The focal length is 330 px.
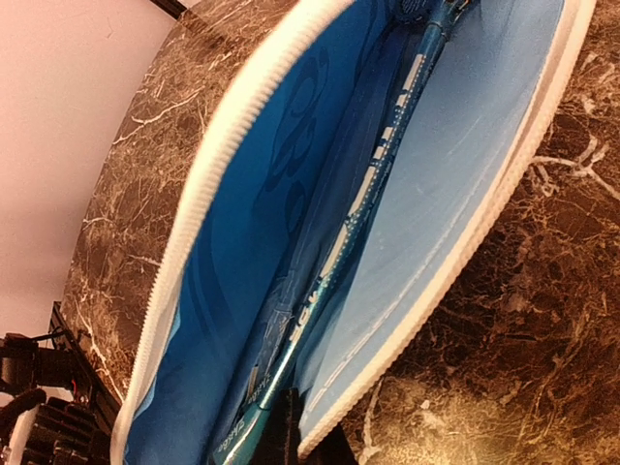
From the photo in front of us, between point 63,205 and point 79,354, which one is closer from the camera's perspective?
point 79,354

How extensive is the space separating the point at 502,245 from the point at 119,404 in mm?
424

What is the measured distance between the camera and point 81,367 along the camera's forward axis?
393mm

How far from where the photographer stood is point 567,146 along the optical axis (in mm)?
152

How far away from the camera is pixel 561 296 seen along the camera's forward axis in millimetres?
137

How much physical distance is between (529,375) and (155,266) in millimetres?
358

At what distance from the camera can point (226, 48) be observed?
0.411 meters

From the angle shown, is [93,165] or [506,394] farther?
[93,165]

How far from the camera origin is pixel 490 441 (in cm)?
13.5

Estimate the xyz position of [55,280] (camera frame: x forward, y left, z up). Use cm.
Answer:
(55.3, 50.8, -9.8)

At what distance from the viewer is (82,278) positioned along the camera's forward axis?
481 mm

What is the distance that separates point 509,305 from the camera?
0.154 metres

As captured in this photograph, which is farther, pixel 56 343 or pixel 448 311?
pixel 56 343

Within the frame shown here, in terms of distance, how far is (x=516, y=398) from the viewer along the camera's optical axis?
0.444ft

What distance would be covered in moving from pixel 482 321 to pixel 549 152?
4.31 inches

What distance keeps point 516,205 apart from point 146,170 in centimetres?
44.1

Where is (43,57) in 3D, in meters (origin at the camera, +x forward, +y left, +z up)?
(0.452, 0.508, 0.345)
